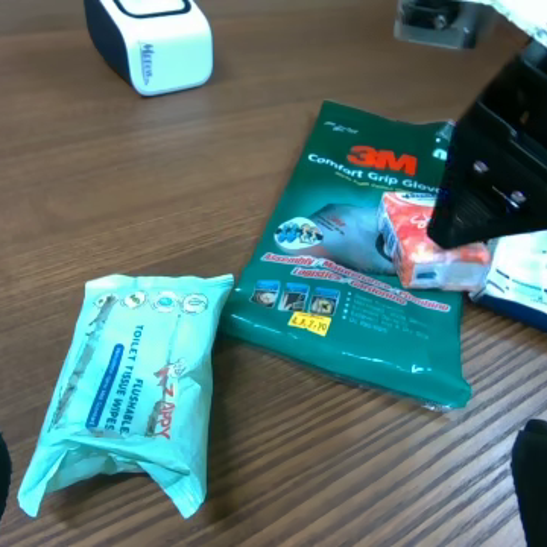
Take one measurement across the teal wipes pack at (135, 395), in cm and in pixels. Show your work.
Physical size ≈ 6.5 cm
Endpoints: (56, 385), (208, 405)
Size in pixels = √((208 - 56)² + (405 - 385)²) = 153 px
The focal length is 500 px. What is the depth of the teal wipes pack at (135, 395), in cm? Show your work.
Depth = focal length · physical size / size in pixels = 500 · 6.5 / 153 = 21.2 cm
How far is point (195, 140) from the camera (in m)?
0.420
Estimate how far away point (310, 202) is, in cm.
34.9
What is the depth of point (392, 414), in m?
0.256
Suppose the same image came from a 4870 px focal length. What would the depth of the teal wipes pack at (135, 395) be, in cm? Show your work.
Depth = focal length · physical size / size in pixels = 4870 · 6.5 / 153 = 206.9 cm
